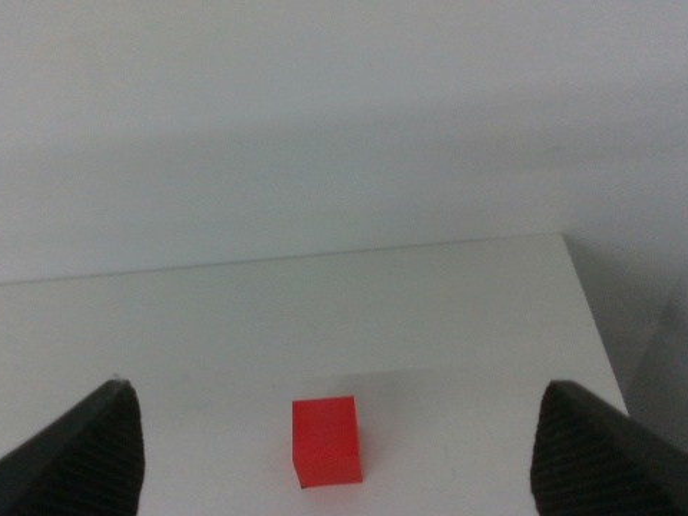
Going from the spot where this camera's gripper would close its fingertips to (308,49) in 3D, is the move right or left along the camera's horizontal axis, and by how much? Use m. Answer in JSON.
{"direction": "left", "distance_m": 0.026}

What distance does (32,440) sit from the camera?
8.9 cm

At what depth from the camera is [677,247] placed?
0.707 meters

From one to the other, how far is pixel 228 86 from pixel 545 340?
1.170 feet

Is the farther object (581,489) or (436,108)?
(436,108)

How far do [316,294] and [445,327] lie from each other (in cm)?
12.9

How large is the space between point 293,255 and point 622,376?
19.70 inches

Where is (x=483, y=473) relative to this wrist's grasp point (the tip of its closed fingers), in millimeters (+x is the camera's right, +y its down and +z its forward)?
(111, 139, 404)

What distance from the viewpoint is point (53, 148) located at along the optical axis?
54.6 centimetres

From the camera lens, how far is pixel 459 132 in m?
0.574

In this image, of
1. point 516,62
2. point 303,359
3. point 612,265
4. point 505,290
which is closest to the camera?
point 516,62

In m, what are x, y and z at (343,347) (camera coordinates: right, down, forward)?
(-0.001, 0.084, 0.606)

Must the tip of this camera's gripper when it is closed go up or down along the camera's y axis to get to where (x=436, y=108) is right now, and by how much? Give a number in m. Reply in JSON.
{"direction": "up", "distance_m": 0.157}

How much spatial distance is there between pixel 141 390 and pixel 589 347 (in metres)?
0.406

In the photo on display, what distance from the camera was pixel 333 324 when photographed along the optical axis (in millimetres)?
623

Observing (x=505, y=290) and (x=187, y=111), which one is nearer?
(x=187, y=111)

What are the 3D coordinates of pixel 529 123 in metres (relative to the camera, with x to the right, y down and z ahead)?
(0.159, -0.116, 0.573)

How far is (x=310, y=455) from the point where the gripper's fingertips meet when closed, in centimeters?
39.0

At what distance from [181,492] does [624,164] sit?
1.592 ft

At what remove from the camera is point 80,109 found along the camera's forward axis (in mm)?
520

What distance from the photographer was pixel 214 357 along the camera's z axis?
60.5 centimetres

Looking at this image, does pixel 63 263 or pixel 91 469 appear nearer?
pixel 91 469

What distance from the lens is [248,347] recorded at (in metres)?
0.611

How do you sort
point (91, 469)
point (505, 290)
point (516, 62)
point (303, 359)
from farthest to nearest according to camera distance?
point (505, 290)
point (303, 359)
point (516, 62)
point (91, 469)

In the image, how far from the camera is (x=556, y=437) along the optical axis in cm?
11.1

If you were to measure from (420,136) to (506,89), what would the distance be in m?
0.079

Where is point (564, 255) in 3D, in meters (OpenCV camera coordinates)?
(0.218, -0.002, 0.662)
